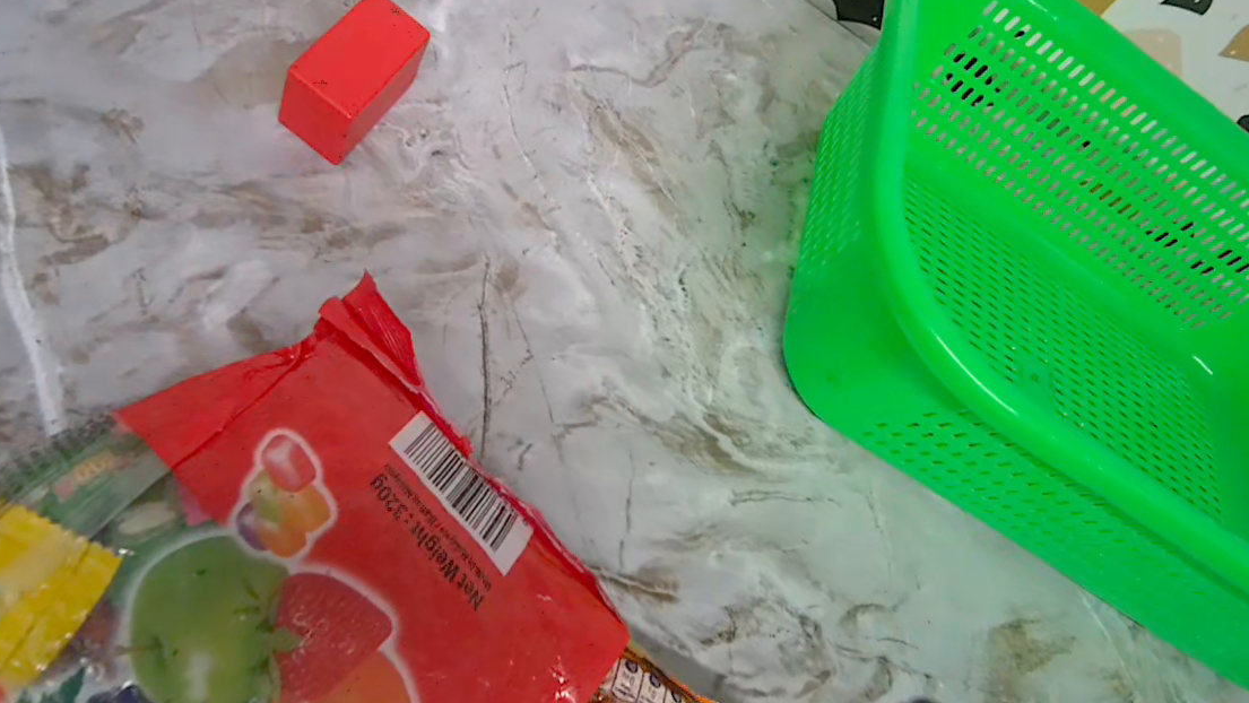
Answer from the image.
Q1. Looking at this image, is the red candy bag @ (x=258, y=566) placed to the right or the left of the basket @ (x=1102, y=322)?
A1. left

Q2. As seen in the frame, should the red block @ (x=356, y=72) be carried up or down to reach the basket @ (x=1102, y=322)?
A2. down

Q3. To get the basket @ (x=1102, y=322) onto the red candy bag @ (x=258, y=566), is the required image direction down or up?
A3. down

Q4. To reach the red block @ (x=356, y=72), does the basket @ (x=1102, y=322) need to go left or right, judging by the image?
A4. left

